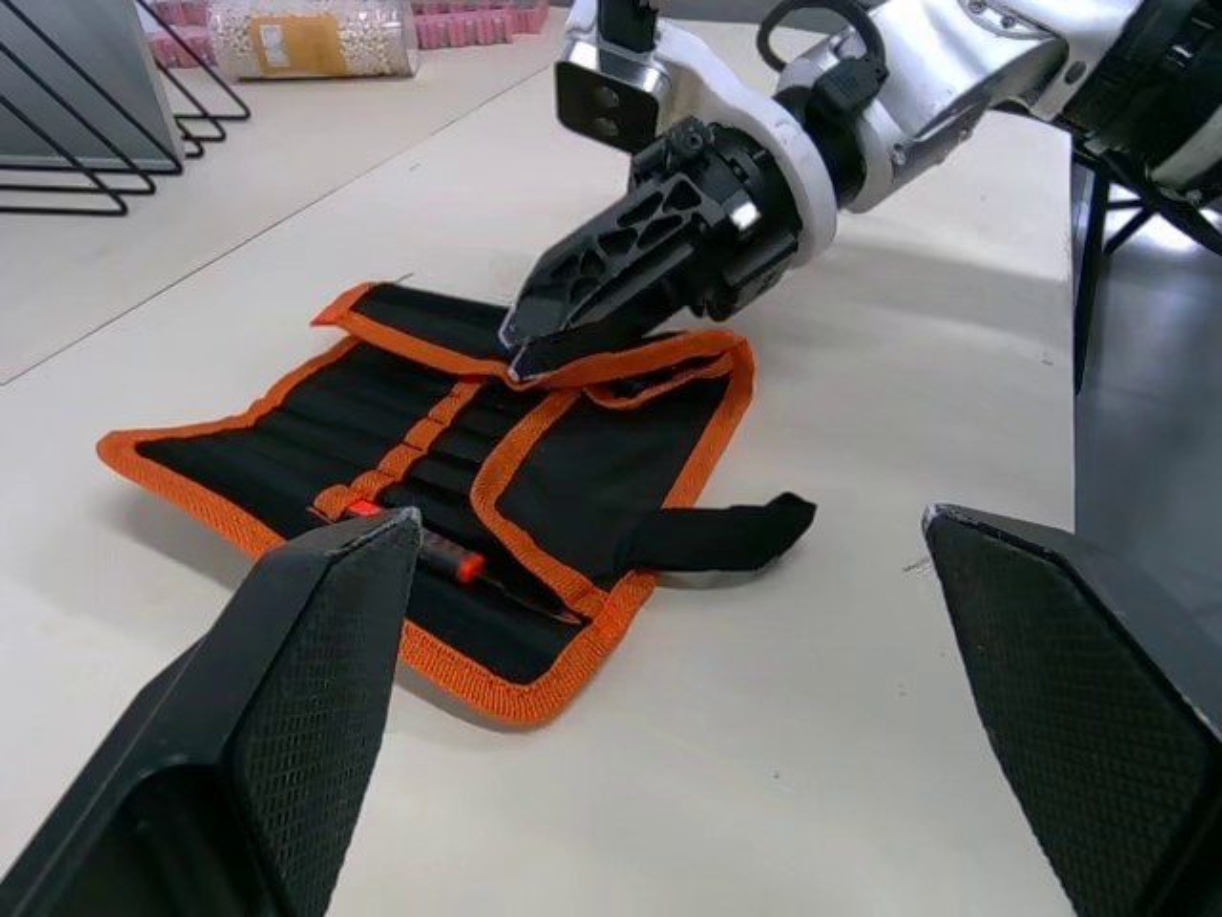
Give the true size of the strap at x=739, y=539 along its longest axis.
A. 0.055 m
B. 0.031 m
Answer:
A
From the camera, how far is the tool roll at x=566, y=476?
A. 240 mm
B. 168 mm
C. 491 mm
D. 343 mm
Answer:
A
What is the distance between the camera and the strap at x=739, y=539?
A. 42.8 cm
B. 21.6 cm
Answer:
B
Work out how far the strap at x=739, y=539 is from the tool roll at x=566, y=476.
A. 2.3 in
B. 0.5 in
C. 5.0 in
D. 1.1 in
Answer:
A
